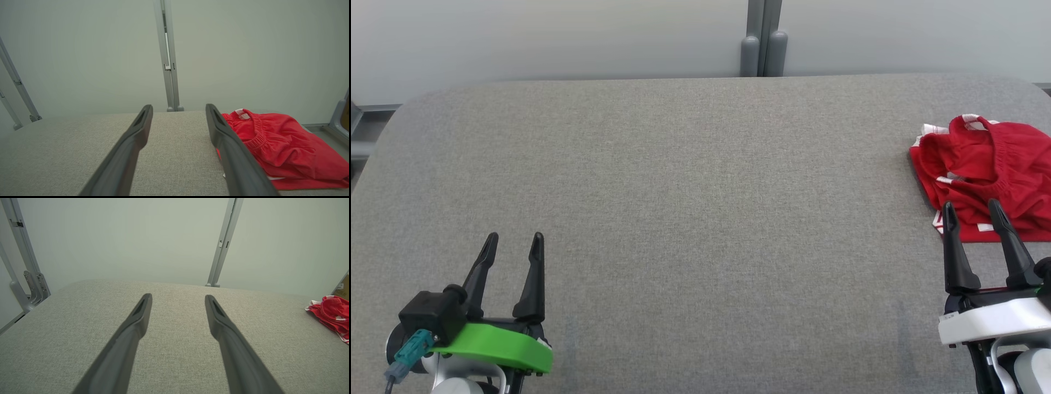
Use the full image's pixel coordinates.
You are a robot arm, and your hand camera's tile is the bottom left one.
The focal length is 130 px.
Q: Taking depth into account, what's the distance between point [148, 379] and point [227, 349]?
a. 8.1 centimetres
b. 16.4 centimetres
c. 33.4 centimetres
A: b. 16.4 centimetres
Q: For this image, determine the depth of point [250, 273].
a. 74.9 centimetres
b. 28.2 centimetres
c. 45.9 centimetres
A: a. 74.9 centimetres
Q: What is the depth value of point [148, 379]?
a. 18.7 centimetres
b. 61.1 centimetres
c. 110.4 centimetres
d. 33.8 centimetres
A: a. 18.7 centimetres
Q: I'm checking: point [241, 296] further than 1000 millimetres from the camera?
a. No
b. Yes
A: a. No
